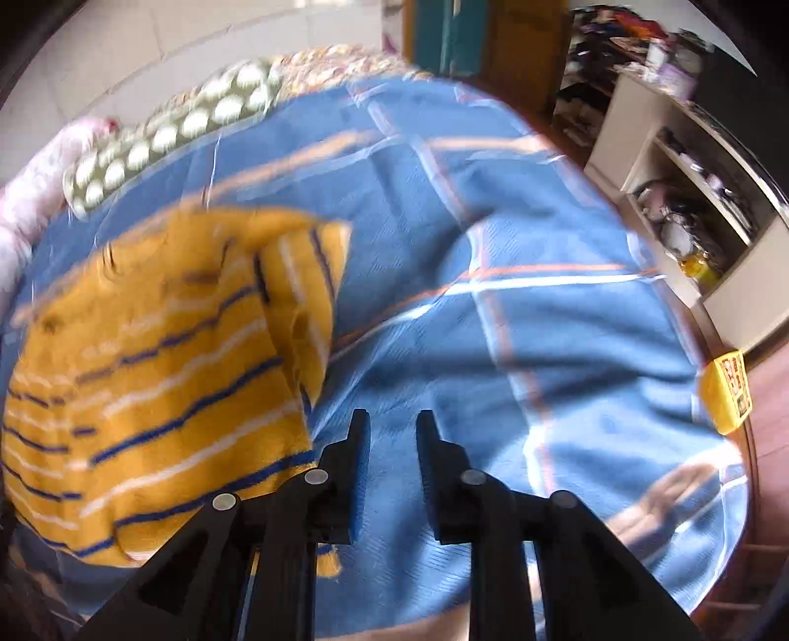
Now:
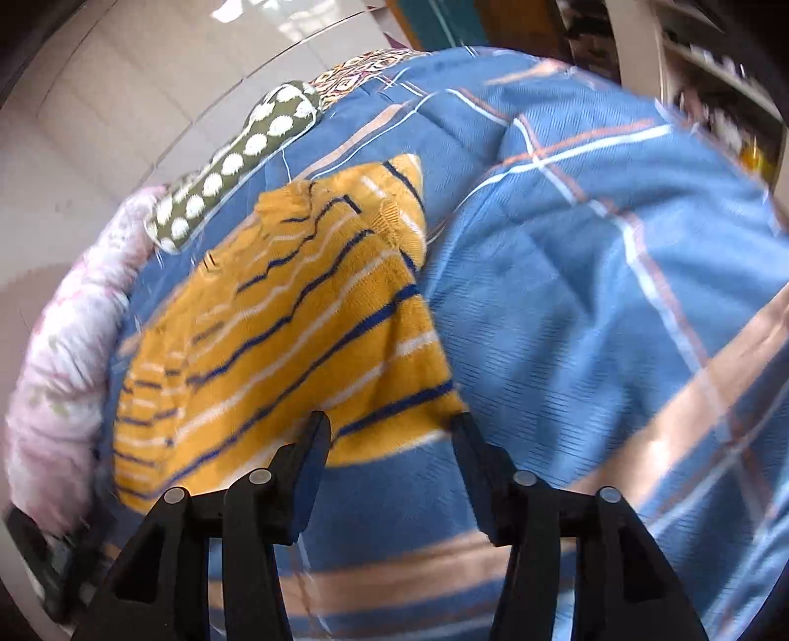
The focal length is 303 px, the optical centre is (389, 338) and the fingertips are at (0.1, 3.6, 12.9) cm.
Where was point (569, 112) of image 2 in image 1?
[535, 234]
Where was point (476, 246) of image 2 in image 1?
[374, 391]
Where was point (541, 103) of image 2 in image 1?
[508, 212]
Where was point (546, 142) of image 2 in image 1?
[494, 262]
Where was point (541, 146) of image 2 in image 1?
[486, 266]
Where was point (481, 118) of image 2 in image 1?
[435, 199]
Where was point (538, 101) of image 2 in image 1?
[506, 208]
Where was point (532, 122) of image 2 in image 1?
[489, 234]
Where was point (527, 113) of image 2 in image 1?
[489, 222]
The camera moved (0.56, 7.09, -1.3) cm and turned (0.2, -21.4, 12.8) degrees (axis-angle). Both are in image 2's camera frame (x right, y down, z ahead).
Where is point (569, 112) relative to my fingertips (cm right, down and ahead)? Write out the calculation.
In image 1: (535, 234)
Lens distortion: too large to triangulate
Depth by eye ≈ 14.9 cm
Right of the camera ≈ 13.5 cm
Down from the camera ≈ -17.0 cm
Offset = (right, down, depth) - fingertips = (13.5, -17.0, 14.9) - (0.1, 3.6, 12.9) = (13.4, -20.6, 2.0) cm
Would the fingertips close on that exact spot? no
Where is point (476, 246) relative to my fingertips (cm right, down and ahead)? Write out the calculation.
In image 1: (374, 391)
Lens distortion: small
With the camera's turn undone = (374, 391) rotated by (-0.2, 21.4, -12.8) degrees = (503, 384)
Shift in y = 384 - 246 = 138 px
Pixels from centre = 384 - 338 = 46 px
Depth = (focal length × move down - pixels from centre × move ahead) / shift = (303 × 7.09 - 46 × (-1.3)) / 138 = (2148.27 - (-59.8)) / 138 = 2208.07 / 138 = 16.0 cm
Right of the camera ≈ 4.9 cm
Down from the camera ≈ -5.2 cm
Offset = (right, down, depth) - fingertips = (4.9, -5.2, 16.0) - (0.1, 3.6, 12.9) = (4.8, -8.8, 3.1) cm
Would the fingertips close on that exact spot? no
